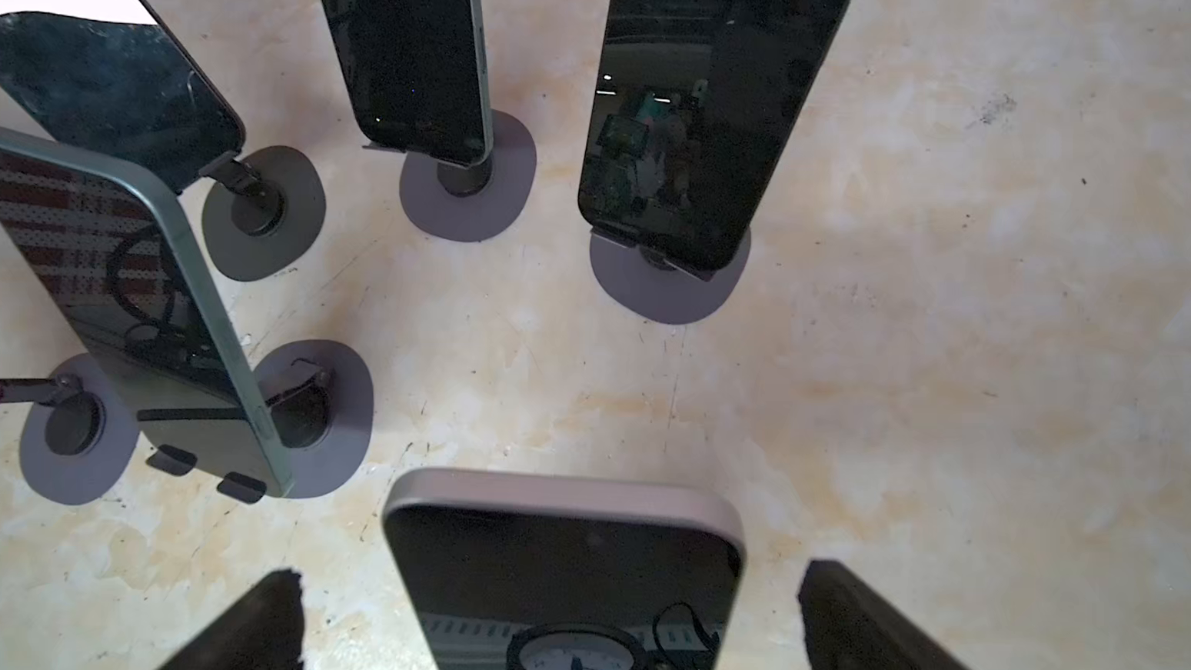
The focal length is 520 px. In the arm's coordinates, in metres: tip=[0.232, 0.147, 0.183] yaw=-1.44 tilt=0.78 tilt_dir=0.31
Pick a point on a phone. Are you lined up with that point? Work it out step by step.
Phone: at (565, 606)
Spot straight below the gripper: (558, 595)
Gap right in the picture: about 0.001 m
Gap up in the picture: about -0.003 m
Picture right, in the arm's axes = (cos(yaw), sin(yaw)) = (cos(-1.44), sin(-1.44)) = (0.130, -0.991)
Picture up, in the arm's axes = (-sin(yaw), cos(yaw)) = (0.991, 0.130)
Move = gap right * picture right + gap up * picture up = 0.001 * (0.130, -0.991) + (-0.003) * (0.991, 0.130) = (-0.003, -0.001) m
Target = tip + move = (0.232, 0.147) + (-0.003, -0.001) = (0.229, 0.146) m
Length of the move = sqrt((-0.003)^2 + (-0.001)^2) = 0.003 m
Lined up (within 0.02 m)? 0.003 < 0.02, so yes
